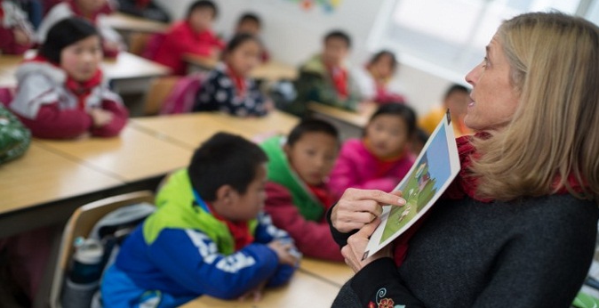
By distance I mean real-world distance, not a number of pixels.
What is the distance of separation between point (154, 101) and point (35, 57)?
1.10 m

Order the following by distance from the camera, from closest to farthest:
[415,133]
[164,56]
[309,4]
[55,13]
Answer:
[415,133], [55,13], [164,56], [309,4]

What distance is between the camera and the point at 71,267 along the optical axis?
167cm

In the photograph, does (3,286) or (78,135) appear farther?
(78,135)

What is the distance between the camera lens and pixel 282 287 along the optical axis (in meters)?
1.65

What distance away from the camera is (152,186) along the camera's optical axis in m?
2.31

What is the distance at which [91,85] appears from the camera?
253 cm

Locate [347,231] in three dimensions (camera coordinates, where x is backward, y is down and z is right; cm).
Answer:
(-104, 15, 9)

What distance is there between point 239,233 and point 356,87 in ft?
11.5

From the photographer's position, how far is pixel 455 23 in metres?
5.62

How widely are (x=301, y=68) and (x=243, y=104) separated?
48.2 inches

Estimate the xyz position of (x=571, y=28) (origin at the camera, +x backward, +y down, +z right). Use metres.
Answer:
(-0.82, -0.19, 0.41)

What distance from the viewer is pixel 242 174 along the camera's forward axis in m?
1.65

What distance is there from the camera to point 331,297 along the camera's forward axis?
165cm

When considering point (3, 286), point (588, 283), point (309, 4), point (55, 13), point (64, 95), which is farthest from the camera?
point (309, 4)

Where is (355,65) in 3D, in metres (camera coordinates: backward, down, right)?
(-5.99, -0.98, 0.62)

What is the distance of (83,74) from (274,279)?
4.68ft

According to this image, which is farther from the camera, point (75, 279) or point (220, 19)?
point (220, 19)

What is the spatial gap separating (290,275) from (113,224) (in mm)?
599

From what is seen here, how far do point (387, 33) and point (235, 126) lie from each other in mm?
3186

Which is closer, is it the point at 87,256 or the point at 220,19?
the point at 87,256

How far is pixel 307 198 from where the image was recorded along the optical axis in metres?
2.12

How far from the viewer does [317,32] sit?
6.06 metres
